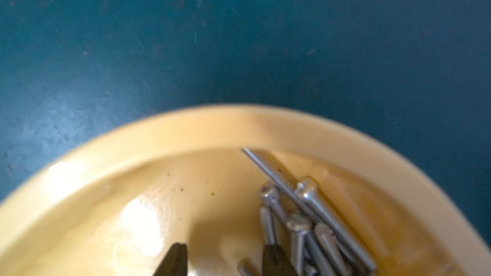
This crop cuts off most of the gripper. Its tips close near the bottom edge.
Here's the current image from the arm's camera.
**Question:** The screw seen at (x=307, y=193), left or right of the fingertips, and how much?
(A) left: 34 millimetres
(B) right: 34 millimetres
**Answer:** (B) right: 34 millimetres

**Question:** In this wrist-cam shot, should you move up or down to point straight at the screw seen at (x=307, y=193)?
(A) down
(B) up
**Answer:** (B) up

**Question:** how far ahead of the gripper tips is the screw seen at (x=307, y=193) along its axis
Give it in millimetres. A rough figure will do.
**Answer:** 10 millimetres

